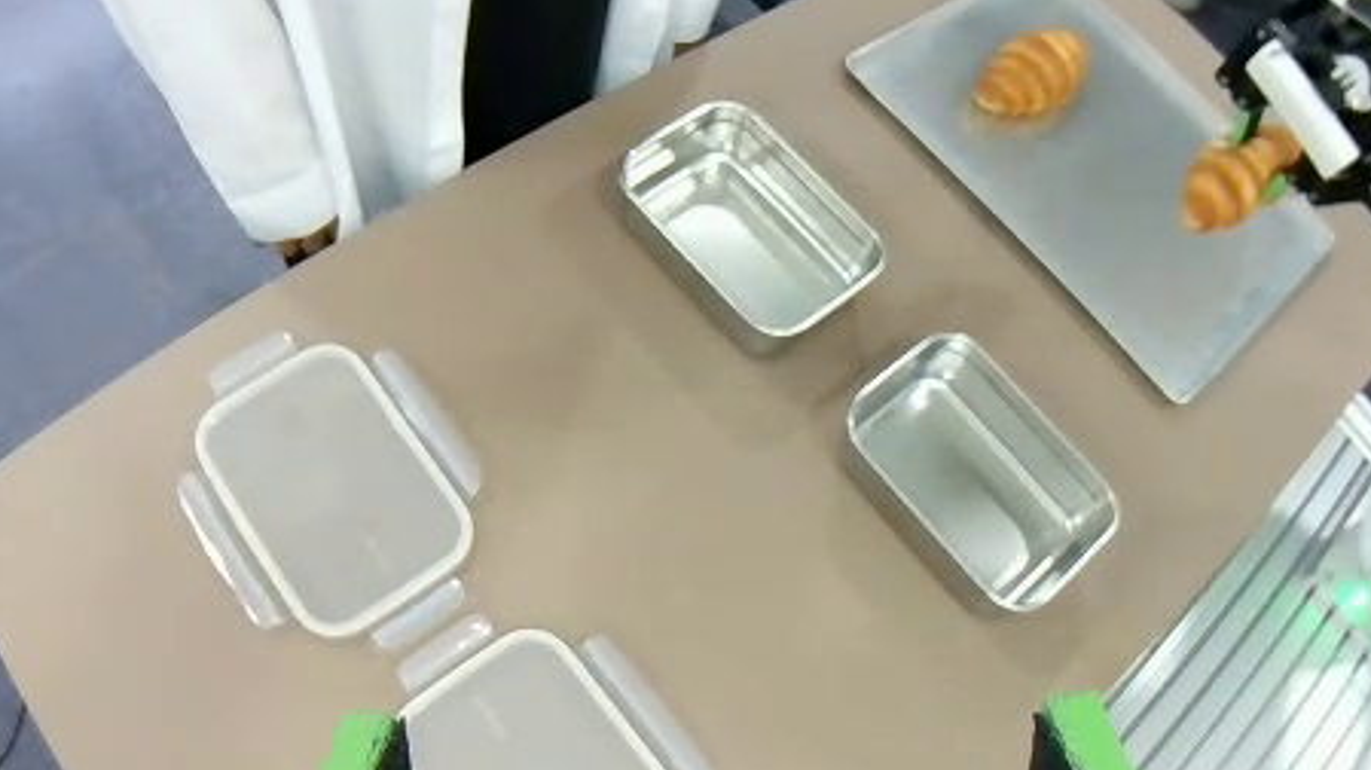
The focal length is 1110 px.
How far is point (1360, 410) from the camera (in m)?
1.05
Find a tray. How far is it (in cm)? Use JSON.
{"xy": [1085, 187], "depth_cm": 92.0}
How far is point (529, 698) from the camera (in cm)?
66.6
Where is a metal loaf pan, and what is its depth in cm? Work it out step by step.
Position in the image: (1006, 508)
Endpoints: (880, 376), (1070, 579)
Apparent size = √((1070 − 880)² + (579 − 376)²) = 278 px
Physical size ≈ 19.2 cm
Distance = focal length × physical size ÷ apparent size = 1110 × 19.2 ÷ 278 = 76.7 cm
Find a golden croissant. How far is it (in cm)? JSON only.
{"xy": [1039, 71], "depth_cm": 91.1}
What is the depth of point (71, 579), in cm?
63.8
